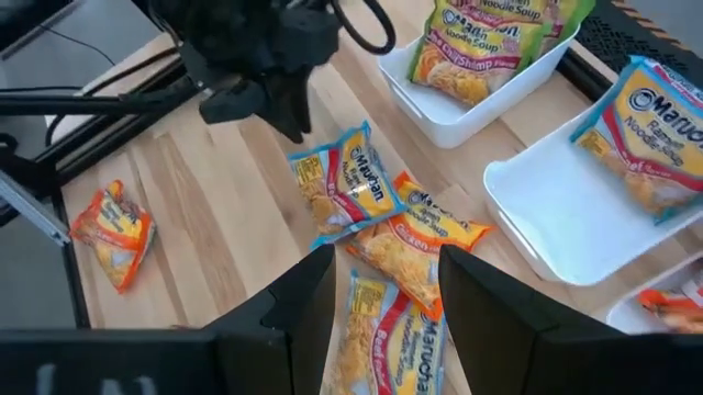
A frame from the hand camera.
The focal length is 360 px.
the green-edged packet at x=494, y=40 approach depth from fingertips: 33cm
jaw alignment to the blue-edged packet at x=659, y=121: right by 27cm, up by 1cm
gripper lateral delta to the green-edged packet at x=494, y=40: right by 14cm
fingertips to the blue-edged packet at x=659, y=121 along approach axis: 23cm
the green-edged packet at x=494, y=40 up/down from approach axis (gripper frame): up by 9cm
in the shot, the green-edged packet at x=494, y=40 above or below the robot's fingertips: above
